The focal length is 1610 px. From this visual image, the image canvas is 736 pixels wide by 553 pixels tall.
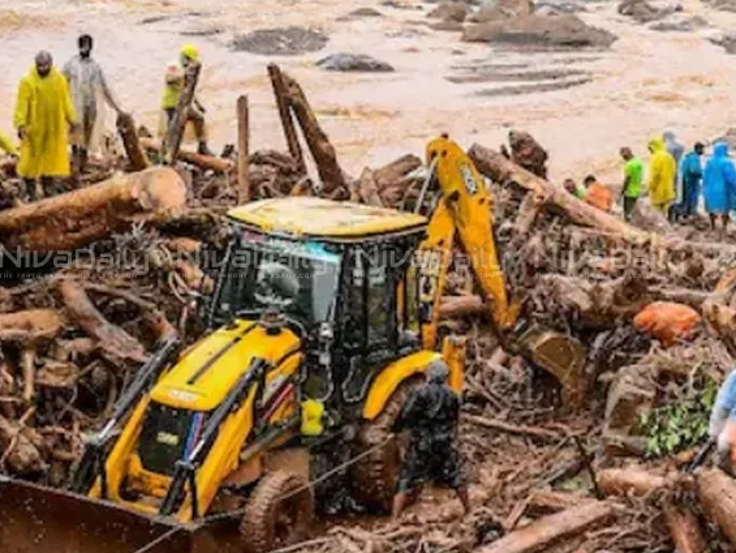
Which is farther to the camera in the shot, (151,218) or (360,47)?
(360,47)

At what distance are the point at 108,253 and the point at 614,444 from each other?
430 centimetres

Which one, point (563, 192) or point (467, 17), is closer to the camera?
point (563, 192)

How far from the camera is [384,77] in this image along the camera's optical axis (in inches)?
1543

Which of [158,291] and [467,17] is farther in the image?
[467,17]

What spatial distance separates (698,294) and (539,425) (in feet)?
6.43

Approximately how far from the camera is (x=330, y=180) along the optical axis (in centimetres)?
1572

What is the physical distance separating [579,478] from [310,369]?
96.3 inches

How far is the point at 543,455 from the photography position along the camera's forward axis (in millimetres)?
12051

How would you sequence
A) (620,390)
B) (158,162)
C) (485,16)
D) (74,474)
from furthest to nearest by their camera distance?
1. (485,16)
2. (158,162)
3. (620,390)
4. (74,474)

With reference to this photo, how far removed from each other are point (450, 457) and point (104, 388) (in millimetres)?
2837

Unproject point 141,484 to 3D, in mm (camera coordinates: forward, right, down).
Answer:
(9264, -1303, 1193)

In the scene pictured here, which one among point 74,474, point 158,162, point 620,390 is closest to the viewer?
point 74,474

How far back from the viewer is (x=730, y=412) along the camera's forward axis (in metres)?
9.92

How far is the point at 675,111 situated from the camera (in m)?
35.3

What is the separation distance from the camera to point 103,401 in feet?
38.5

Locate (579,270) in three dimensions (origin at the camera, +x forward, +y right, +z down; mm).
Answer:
(14662, 1921, -55)

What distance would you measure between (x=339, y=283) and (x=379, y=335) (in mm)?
587

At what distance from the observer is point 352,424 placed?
10337mm

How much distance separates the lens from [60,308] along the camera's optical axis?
40.2ft

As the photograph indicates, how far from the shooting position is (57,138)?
13.5m

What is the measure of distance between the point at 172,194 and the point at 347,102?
22955 millimetres

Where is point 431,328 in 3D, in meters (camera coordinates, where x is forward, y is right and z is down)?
(11.78, 0.47, 0.38)
